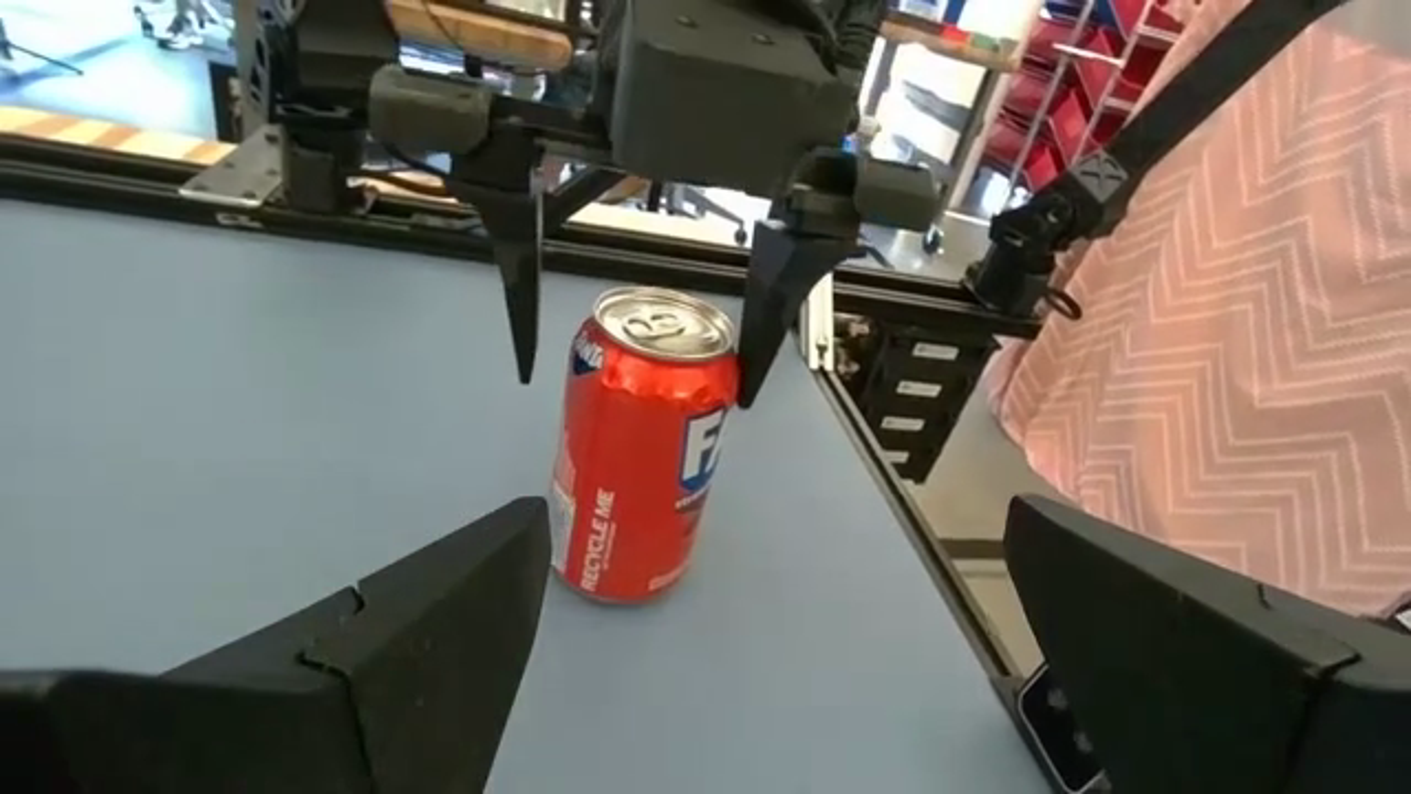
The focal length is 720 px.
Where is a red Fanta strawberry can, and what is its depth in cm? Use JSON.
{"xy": [647, 451], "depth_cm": 26.1}
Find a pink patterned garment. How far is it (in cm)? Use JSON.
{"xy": [1235, 331], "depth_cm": 194.3}
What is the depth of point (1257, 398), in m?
1.889
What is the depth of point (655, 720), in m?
0.280
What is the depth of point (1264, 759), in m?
0.063
